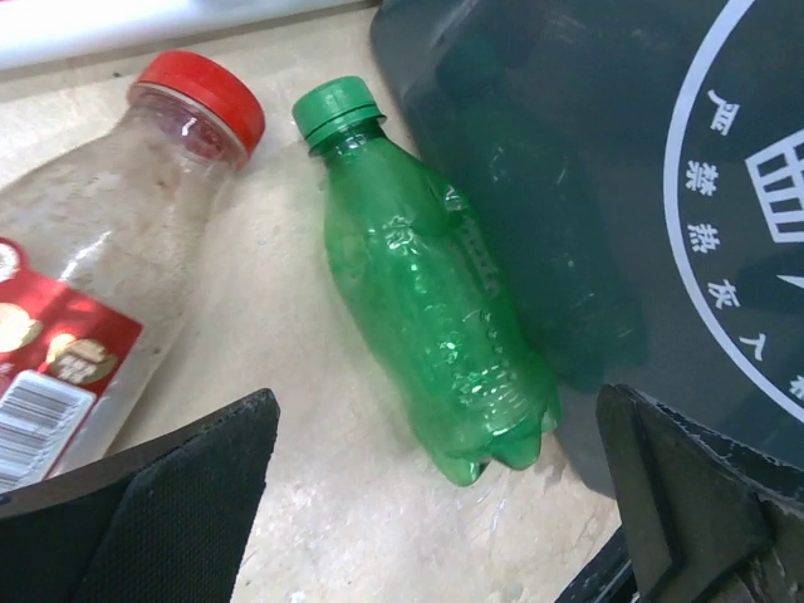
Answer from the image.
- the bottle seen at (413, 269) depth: 195 millimeters
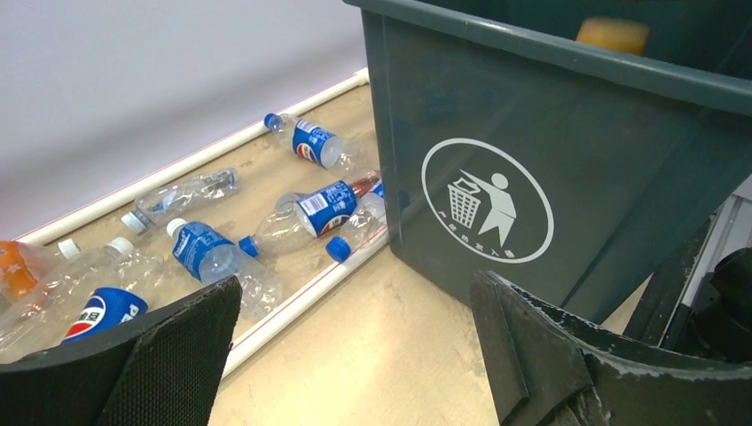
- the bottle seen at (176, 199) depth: 612 millimeters
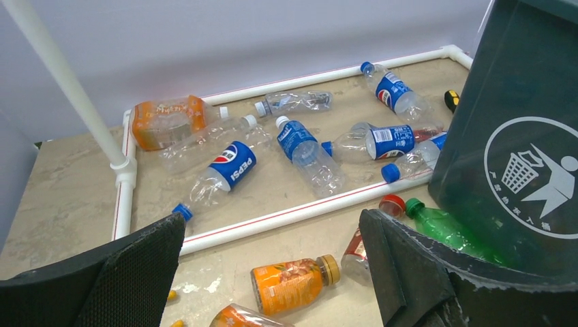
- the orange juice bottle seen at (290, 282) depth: 374 millimeters
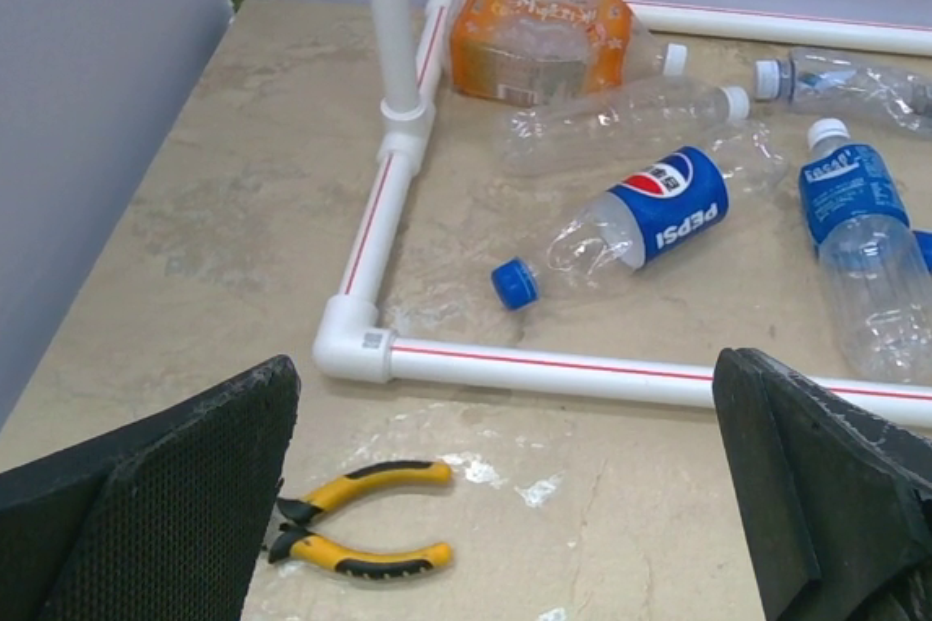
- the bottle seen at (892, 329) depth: 437 millimeters
